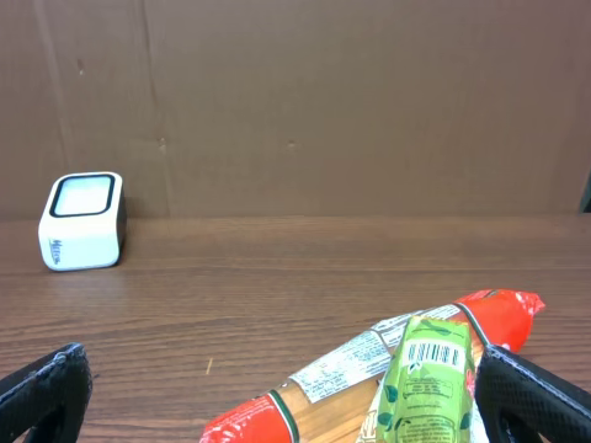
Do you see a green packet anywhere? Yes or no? Yes
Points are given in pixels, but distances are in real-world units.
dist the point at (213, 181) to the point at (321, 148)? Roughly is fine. Approx. 176 mm
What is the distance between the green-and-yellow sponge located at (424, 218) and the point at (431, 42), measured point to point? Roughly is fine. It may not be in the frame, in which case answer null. null
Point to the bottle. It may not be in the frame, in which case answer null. null
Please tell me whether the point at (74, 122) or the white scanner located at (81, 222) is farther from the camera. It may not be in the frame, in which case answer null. The point at (74, 122)
